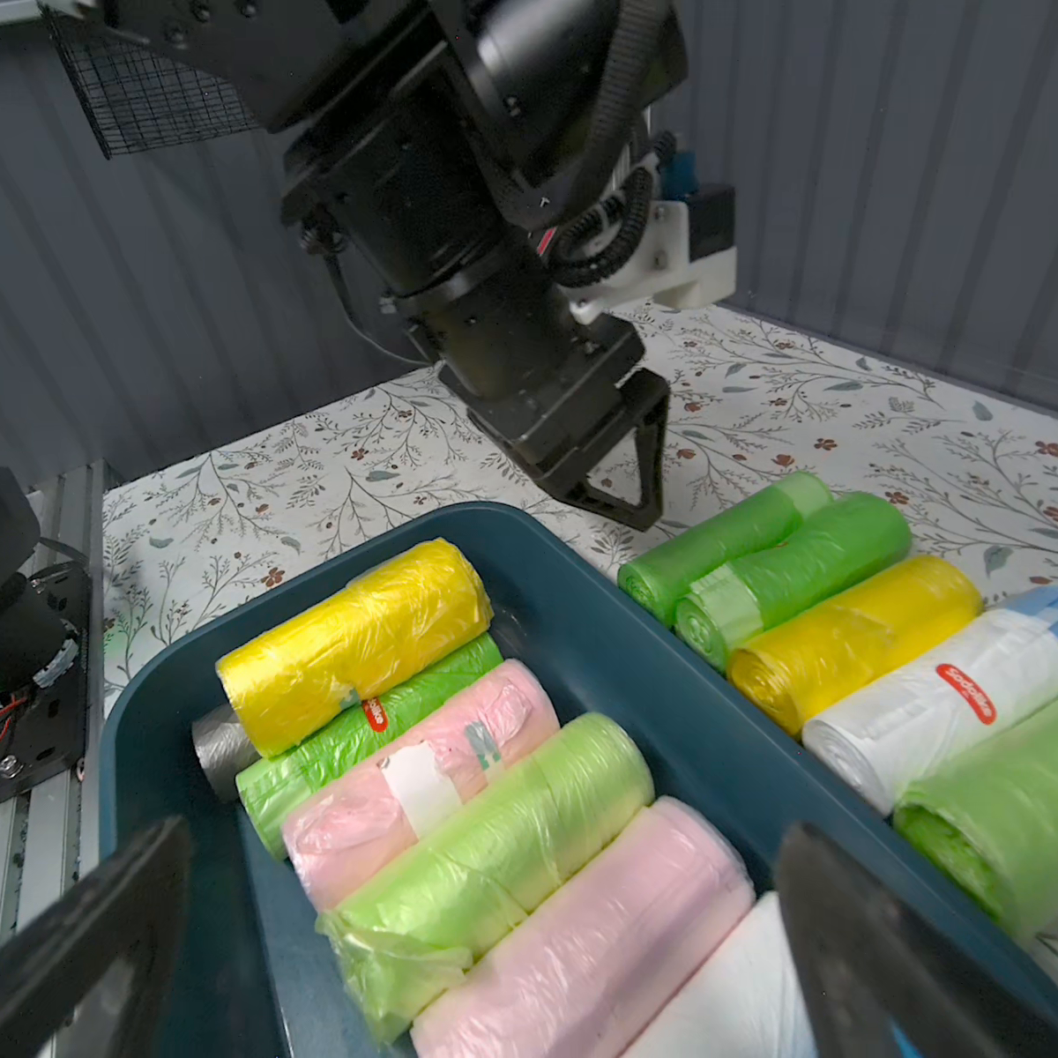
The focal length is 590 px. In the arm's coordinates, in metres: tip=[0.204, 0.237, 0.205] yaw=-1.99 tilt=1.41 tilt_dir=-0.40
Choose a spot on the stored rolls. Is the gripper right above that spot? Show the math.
Stored rolls: pixel (490, 823)
Going straight down, the gripper lands: below the image
Error right in the image ≈ -0.017 m
Error up in the image ≈ 0.079 m
Image right, in the arm's axes = (cos(yaw), sin(yaw)) = (cos(-1.99), sin(-1.99)) = (-0.407, -0.913)
Image up, in the arm's axes = (-sin(yaw), cos(yaw)) = (0.913, -0.407)
Move = error right * image right + error up * image up = -0.017 * (-0.407, -0.913) + 0.079 * (0.913, -0.407) = (0.079, -0.017) m
Goal = tip + move = (0.204, 0.237) + (0.079, -0.017) = (0.283, 0.220) m
Distance to move = sqrt(0.079^2 + (-0.017)^2) = 0.081 m
Lined up (within 0.02 m)? 0.081 >= 0.02, so no
